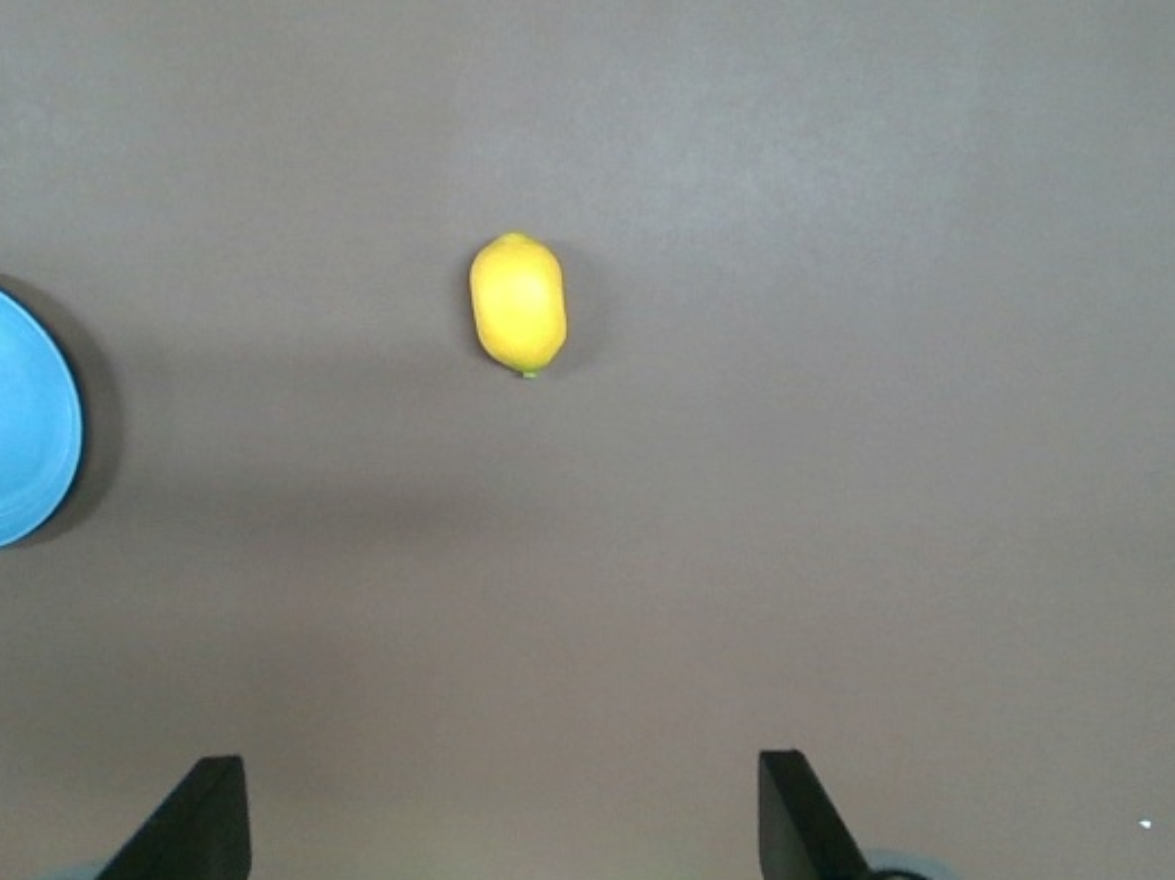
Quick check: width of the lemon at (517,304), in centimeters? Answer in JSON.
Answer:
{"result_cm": 5.8}
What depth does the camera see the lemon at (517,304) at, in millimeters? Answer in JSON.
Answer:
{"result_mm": 524}
